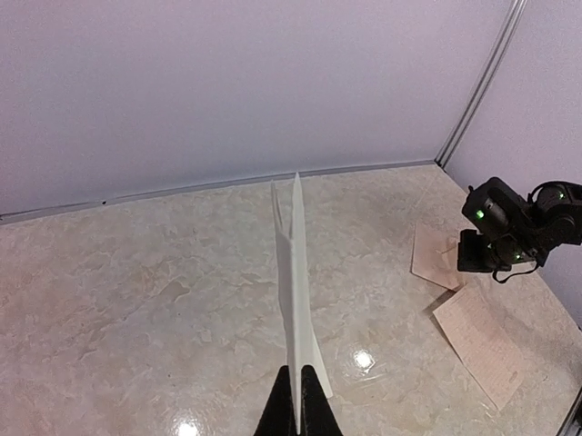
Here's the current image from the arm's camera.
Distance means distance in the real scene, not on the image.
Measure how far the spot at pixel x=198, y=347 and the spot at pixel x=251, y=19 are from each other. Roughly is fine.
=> Roughly 46 cm
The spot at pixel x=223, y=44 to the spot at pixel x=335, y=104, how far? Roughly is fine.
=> Roughly 26 cm
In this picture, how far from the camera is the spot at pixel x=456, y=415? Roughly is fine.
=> Roughly 35 cm
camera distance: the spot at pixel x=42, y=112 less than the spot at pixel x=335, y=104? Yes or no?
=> Yes
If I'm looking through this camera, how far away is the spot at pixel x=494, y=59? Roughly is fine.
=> Roughly 68 cm
